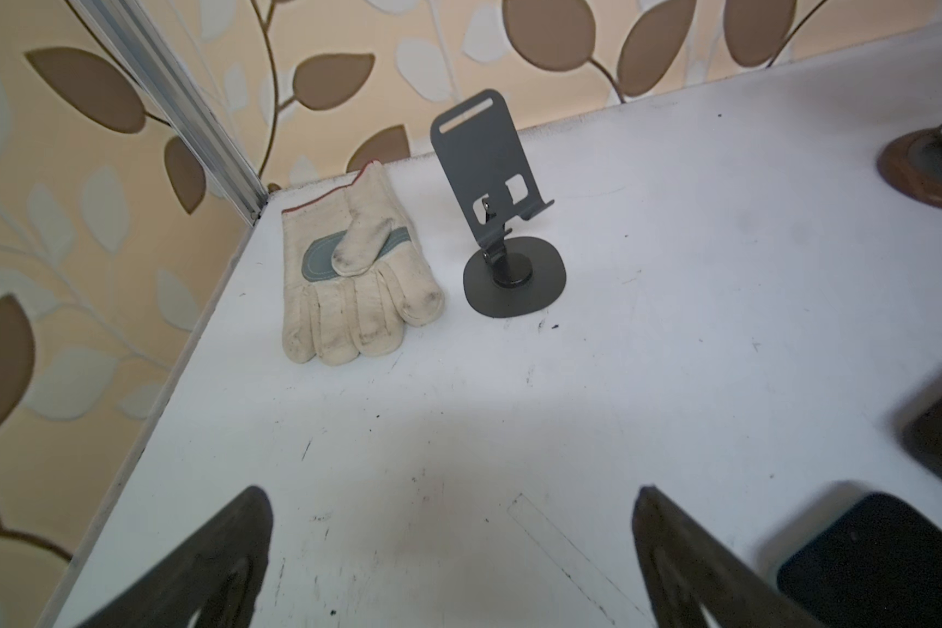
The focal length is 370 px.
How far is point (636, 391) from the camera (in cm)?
21.9
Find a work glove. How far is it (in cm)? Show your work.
Pixel: (353, 278)
Edges: (283, 304), (418, 241)
Size in the image = √((418 − 283)² + (304 − 241)²) = 149 px
True size ≈ 13.2 cm
Depth = focal length × true size ÷ size in the image = 370 × 13.2 ÷ 149 = 32.8 cm
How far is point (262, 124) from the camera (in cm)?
46.1
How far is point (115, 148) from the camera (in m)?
0.36
